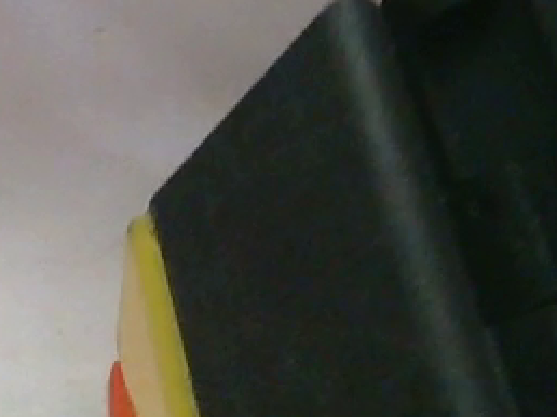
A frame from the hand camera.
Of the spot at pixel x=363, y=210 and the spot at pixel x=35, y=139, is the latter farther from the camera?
yes
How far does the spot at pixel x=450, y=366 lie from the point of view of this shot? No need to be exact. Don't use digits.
three inches
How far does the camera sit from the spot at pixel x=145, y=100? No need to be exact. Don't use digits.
eight inches
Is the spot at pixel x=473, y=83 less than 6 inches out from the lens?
yes
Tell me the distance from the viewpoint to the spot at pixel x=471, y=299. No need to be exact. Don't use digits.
four inches
